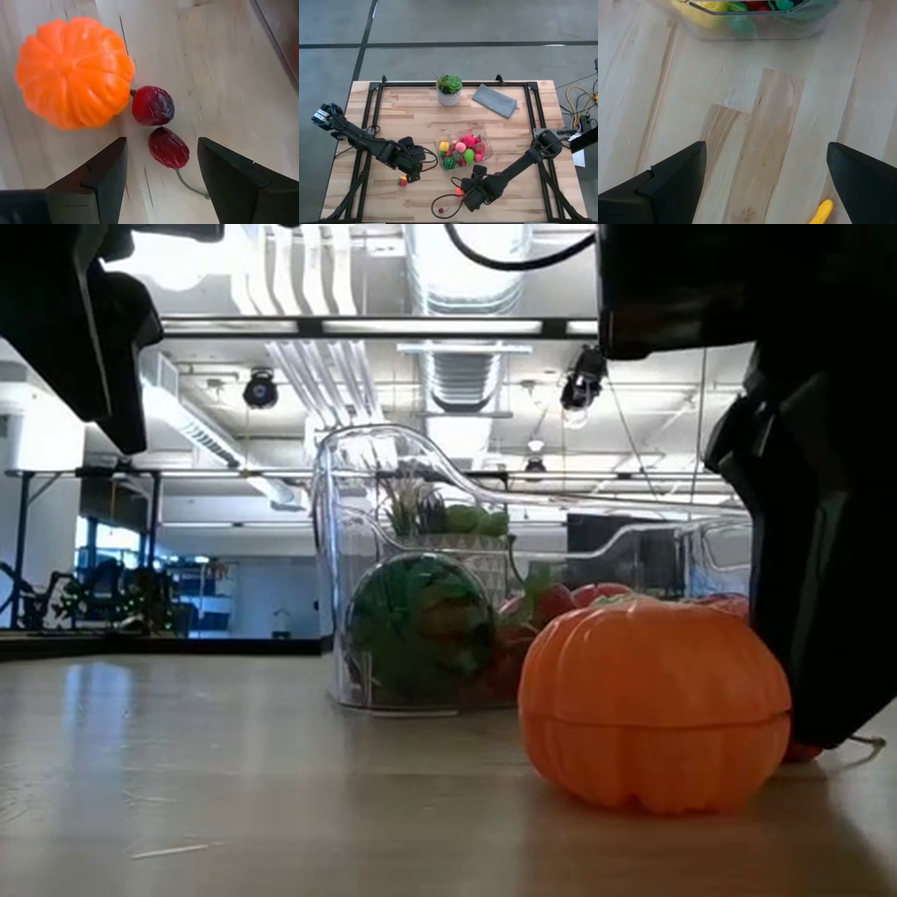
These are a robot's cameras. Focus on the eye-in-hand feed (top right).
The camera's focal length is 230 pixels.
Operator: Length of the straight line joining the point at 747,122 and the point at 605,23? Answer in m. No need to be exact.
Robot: 0.18
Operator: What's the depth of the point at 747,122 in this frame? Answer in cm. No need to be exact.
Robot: 23
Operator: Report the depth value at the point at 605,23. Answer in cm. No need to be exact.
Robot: 24
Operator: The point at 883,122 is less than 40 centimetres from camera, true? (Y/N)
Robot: Y.
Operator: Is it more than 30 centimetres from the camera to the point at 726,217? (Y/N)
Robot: N.
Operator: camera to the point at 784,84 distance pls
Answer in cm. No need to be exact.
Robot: 23
